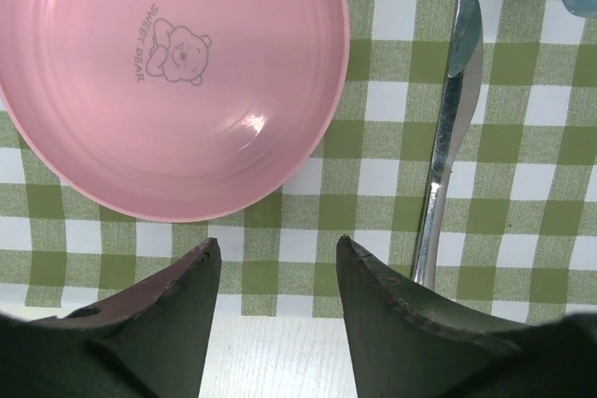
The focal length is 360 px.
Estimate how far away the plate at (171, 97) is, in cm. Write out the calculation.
Actual size: about 18.4 cm
Edges: (7, 111), (334, 111)
Size in the image = 334 - 7 = 327 px
Distance = focal length * actual size / size in the image = 360 * 18.4 / 327 = 20.3 cm
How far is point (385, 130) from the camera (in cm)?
22.6
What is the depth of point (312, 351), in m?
0.263
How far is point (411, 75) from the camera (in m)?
0.218
